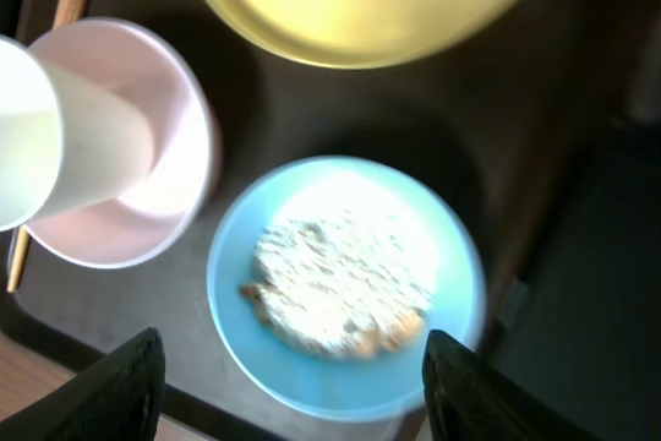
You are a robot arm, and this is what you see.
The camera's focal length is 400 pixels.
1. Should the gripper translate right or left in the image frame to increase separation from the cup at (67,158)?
right
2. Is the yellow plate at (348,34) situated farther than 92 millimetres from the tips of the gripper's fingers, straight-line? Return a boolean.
true
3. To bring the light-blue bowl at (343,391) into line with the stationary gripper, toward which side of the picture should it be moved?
left
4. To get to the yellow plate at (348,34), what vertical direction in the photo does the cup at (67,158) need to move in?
up
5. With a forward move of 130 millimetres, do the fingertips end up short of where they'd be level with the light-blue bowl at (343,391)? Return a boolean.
false
